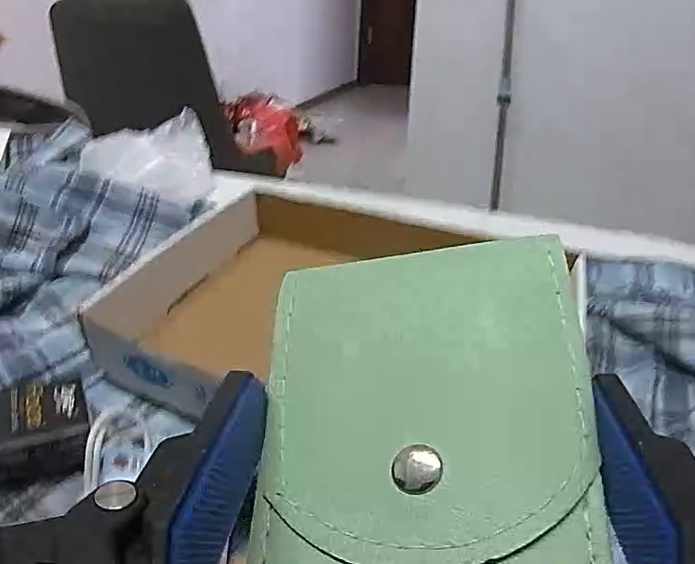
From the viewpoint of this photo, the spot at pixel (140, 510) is 8 centimeters away.
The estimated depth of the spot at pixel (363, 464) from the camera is 11 centimeters.
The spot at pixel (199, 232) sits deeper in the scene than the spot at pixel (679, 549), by 30 centimeters.
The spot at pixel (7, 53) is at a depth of 156 centimeters.
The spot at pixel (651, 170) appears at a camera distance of 127 centimeters.
